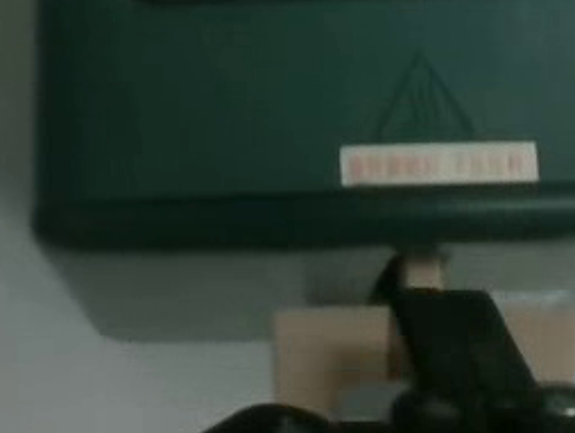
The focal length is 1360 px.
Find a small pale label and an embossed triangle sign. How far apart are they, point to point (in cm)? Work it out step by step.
Small pale label: at (440, 164), depth ~ 21.2 cm
Embossed triangle sign: at (424, 103), depth ~ 21.4 cm
Difference across the image ~ 1.0 cm
Depth difference = 21.4 - 21.2 = 0.2 cm
Straight-line distance = sqrt(difference across the image**2 + depth difference**2) = sqrt(1.0**2 + 0.2**2) = 1.0 cm
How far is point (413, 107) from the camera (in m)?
0.21
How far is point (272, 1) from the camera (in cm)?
21.9
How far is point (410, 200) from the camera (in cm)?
21.2
